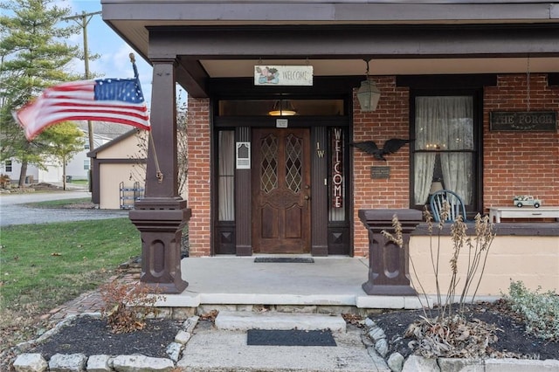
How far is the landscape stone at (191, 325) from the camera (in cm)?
429.5
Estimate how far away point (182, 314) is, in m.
4.53
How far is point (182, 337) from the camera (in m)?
3.92
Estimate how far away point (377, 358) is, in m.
3.61
